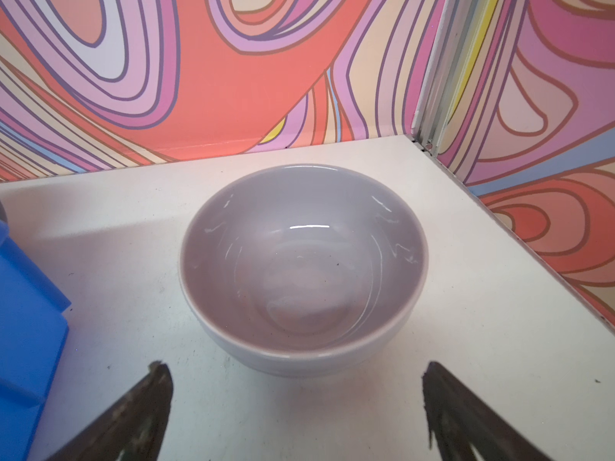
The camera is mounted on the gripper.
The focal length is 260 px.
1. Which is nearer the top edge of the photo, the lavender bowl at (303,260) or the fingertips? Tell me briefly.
The lavender bowl at (303,260) is nearer the top of the photo than the fingertips.
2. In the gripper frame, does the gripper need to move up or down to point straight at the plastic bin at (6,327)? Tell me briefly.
Shift down.
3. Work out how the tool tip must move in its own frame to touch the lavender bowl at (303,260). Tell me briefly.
Move 0.7 cm right, 4.3 cm down and 13.9 cm forward.
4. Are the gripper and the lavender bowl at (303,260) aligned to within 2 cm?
no
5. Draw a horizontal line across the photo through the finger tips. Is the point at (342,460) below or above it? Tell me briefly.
The point at (342,460) appears below the finger tips in the photo.
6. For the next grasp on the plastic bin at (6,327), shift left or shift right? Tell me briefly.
The plastic bin? left.
